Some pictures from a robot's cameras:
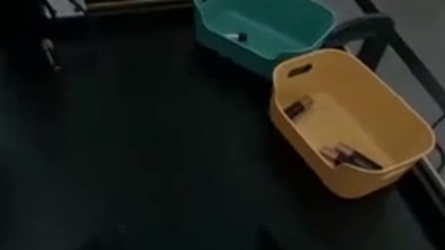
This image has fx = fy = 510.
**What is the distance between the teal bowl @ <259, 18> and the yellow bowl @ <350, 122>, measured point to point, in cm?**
From the teal bowl @ <259, 18> to the yellow bowl @ <350, 122> it is 18.7 cm.

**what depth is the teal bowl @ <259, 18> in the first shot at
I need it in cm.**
The camera depth at the teal bowl @ <259, 18> in the first shot is 67.4 cm.

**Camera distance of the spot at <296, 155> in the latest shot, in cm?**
The distance between the lens and the spot at <296, 155> in the latest shot is 54.6 cm.

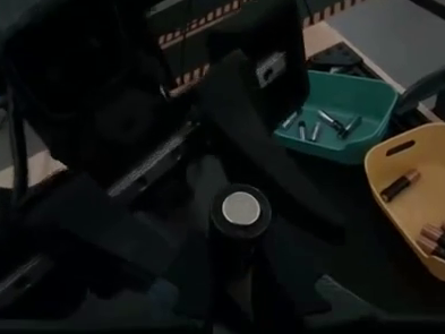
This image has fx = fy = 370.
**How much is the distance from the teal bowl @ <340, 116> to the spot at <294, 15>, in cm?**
The spot at <294, 15> lies at a distance from the teal bowl @ <340, 116> of about 37.7 cm.

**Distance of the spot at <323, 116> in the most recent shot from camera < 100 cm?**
yes

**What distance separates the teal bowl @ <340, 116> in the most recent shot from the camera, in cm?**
The z-distance from the camera to the teal bowl @ <340, 116> in the most recent shot is 52.6 cm.

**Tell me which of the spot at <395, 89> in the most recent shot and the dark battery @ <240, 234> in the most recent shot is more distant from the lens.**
Of the spot at <395, 89> in the most recent shot and the dark battery @ <240, 234> in the most recent shot, the camera is farther from the spot at <395, 89> in the most recent shot.

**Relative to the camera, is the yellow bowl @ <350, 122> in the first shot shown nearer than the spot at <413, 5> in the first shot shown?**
yes

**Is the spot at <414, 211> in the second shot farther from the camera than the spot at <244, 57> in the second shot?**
yes

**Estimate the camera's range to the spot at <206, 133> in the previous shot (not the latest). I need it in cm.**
The distance from the camera to the spot at <206, 133> in the previous shot (not the latest) is 54.5 cm.

